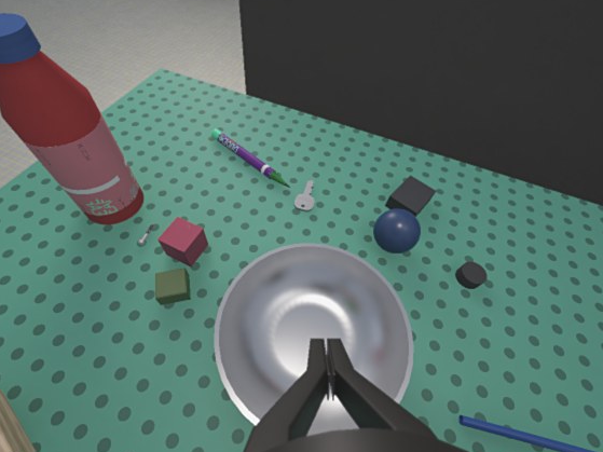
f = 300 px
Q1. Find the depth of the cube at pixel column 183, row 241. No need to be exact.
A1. Roughly 24 cm.

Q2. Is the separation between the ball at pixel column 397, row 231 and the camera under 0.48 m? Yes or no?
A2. Yes

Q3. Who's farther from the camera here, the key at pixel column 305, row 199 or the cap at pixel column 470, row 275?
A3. The key is the farther one.

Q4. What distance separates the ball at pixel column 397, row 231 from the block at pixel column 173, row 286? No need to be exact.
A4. My estimate is 18 cm.

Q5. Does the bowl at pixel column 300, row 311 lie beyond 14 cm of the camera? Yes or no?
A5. Yes

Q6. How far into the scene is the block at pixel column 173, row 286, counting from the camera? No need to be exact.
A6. Approximately 23 cm.

